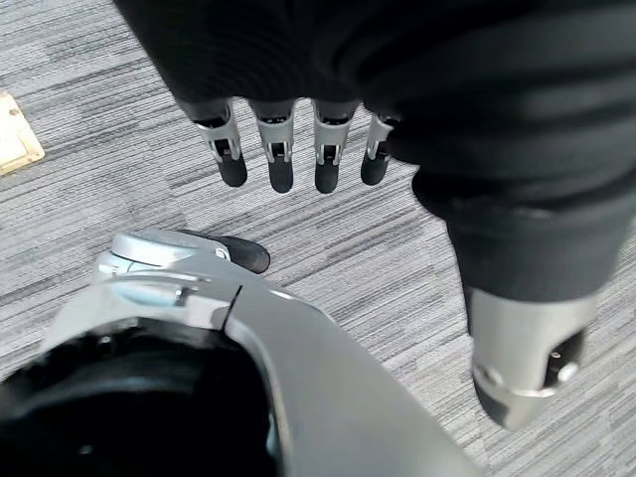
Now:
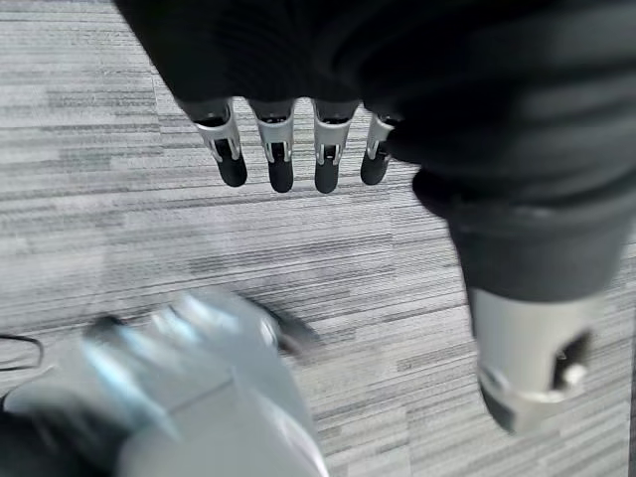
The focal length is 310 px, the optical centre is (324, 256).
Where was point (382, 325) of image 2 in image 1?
[450, 344]
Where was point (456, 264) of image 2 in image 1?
hidden
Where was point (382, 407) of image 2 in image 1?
[463, 409]
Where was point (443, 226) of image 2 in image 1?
hidden
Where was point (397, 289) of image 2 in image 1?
[457, 310]
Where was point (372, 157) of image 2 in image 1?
on the gripper
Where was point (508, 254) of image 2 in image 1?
on the gripper
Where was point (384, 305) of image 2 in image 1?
[448, 327]
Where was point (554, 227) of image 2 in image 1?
on the gripper
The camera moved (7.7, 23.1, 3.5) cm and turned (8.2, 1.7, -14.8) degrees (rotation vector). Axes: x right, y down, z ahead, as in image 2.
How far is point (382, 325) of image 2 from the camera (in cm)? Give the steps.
In image 1: (450, 344)
Lens distortion: small
With the camera's turn undone = (450, 344) rotated by (-8.2, -1.7, 14.8) degrees = (413, 423)
Disparity in y = 423 - 325 = 98 px
Pixels from centre = 423 - 256 = 167 px
Depth = (focal length * move down - pixels from centre * move ahead) / disparity = (310 * 23.1 - 167 * 3.5) / 98 = (7161 - 584.5) / 98 = 6576.5 / 98 = 67.1 cm
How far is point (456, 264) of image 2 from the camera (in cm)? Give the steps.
In image 1: hidden, so can't triangulate
Depth by eye ≈ 71.4 cm
